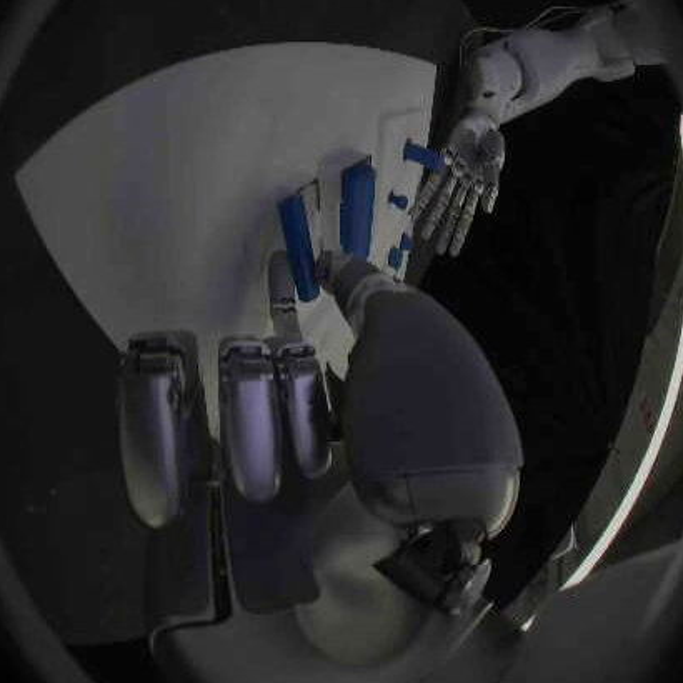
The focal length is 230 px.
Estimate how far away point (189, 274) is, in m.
0.105
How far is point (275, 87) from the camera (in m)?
0.099
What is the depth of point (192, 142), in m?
0.080
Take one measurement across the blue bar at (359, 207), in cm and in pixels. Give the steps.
True span ≈ 2.4 cm
Opposite edges: (340, 206), (372, 208)
Apparent span = √((372 − 340)² + (208 − 206)²) = 32 px
